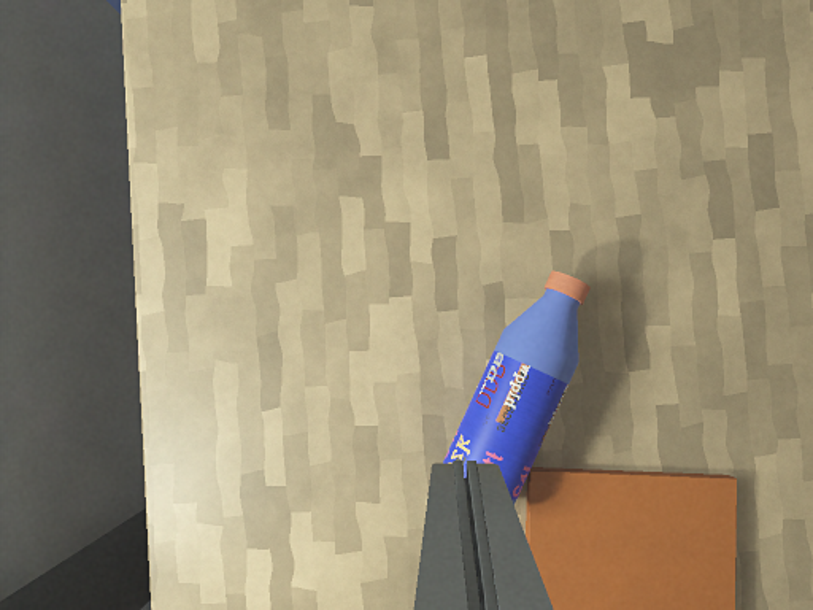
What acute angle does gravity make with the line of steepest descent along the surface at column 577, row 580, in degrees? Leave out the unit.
90
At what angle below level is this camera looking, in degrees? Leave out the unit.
87
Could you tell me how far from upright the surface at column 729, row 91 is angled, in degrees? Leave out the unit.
90
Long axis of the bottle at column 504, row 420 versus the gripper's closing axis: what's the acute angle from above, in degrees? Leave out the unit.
66
